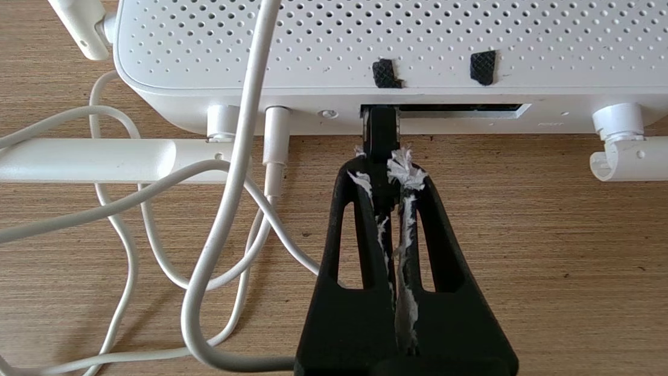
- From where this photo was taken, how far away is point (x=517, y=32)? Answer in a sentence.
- From the viewpoint of this photo, point (x=517, y=32) is 11.6 cm away.
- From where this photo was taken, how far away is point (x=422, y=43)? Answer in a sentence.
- From the viewpoint of this photo, point (x=422, y=43) is 11.7 cm away.
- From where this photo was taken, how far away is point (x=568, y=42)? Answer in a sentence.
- From the viewpoint of this photo, point (x=568, y=42) is 11.4 cm away.
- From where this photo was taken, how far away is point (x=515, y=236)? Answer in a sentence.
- From the viewpoint of this photo, point (x=515, y=236) is 16.0 cm away.
